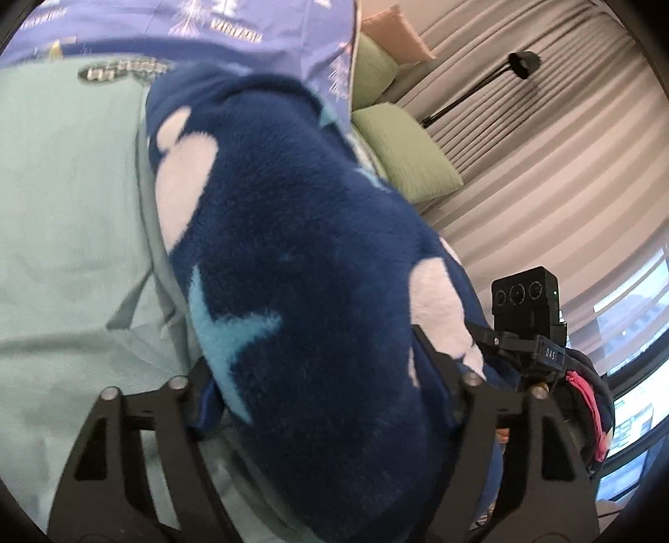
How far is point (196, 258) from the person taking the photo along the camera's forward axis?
88 mm

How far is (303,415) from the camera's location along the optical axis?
72 mm

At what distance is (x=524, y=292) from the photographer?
0.591 feet

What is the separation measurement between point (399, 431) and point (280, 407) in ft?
0.129

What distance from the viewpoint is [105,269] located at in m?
0.105

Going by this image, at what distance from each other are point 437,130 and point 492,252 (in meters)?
0.628

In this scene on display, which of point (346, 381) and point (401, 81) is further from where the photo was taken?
point (401, 81)

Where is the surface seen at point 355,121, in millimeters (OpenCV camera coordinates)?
(139, -644, 1027)

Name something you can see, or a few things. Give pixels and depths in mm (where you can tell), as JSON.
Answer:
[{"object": "purple tree-print sheet", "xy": [259, 25]}, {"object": "navy fleece garment", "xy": [301, 267], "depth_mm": 83}, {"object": "mint-green blanket", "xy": [62, 217]}]

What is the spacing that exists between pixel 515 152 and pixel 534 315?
1057mm

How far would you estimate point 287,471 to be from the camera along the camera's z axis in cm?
6.7

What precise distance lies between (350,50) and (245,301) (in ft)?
3.678

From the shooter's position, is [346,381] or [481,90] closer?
[346,381]

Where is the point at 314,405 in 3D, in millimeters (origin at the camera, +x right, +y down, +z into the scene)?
(-3, 44, 73)

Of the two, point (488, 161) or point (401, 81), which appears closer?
point (488, 161)

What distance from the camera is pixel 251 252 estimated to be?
0.084 meters

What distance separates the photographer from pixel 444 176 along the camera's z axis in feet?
2.862

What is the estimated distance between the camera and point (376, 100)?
1.147m
